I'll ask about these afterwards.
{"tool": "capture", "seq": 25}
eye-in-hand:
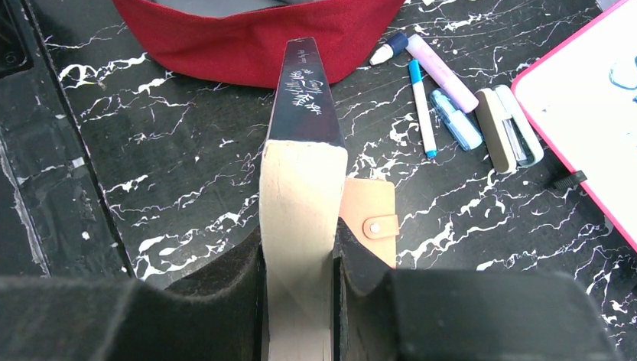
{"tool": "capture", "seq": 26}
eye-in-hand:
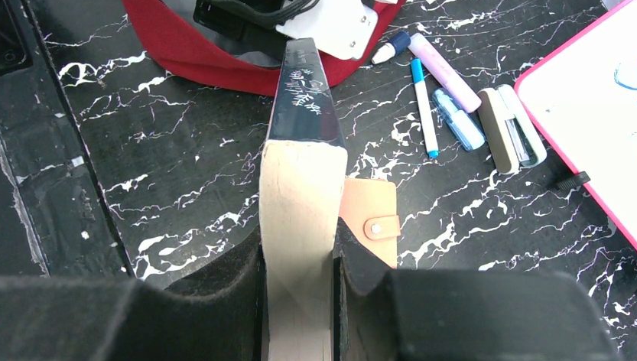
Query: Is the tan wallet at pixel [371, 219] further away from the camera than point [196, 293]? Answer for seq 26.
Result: Yep.
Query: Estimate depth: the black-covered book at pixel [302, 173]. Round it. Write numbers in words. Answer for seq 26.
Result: Nine centimetres.
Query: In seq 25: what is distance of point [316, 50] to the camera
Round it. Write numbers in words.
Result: Twenty centimetres.
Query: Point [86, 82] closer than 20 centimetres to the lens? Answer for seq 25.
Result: Nope.
